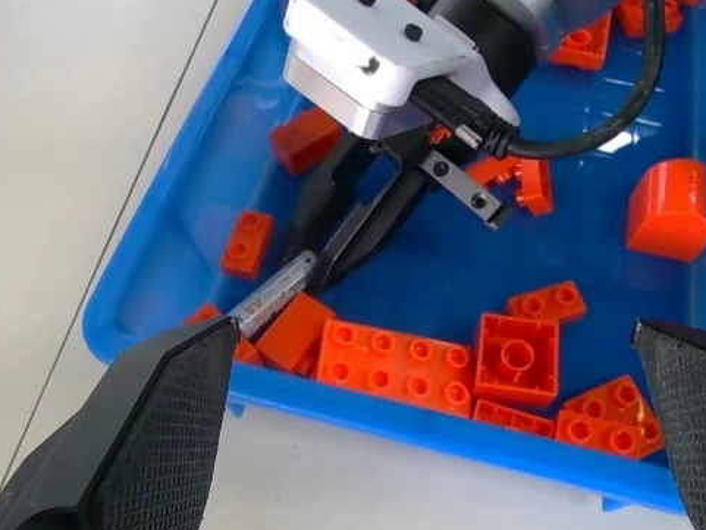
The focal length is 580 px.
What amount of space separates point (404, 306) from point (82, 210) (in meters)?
0.164

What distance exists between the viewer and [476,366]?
0.202 metres

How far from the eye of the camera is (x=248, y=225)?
9.79 inches

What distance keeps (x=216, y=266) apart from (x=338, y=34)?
0.384 ft

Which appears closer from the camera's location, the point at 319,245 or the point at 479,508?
the point at 479,508

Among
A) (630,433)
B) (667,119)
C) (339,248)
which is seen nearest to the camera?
(630,433)

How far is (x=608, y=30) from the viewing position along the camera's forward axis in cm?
29.8

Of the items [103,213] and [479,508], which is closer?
[479,508]

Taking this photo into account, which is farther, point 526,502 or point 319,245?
point 319,245

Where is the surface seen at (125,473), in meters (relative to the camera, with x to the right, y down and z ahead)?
(-0.025, 0.023, 0.062)

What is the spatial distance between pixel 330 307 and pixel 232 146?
3.04 inches

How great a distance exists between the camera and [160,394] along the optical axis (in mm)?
72

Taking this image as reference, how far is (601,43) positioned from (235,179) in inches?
7.77

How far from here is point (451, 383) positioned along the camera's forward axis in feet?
0.667

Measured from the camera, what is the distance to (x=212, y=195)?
23.1 centimetres

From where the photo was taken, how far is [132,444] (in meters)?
0.064

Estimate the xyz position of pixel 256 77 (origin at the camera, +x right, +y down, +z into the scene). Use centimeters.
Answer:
(-4.1, -8.0, 25.2)

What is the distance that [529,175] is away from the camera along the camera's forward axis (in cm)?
25.4

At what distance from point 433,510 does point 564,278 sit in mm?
109

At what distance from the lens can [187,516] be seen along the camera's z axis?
0.077 m

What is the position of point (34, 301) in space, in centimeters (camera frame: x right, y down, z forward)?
(-14.3, 1.7, 26.5)

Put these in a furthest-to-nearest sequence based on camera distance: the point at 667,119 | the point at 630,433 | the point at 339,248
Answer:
the point at 667,119 → the point at 339,248 → the point at 630,433
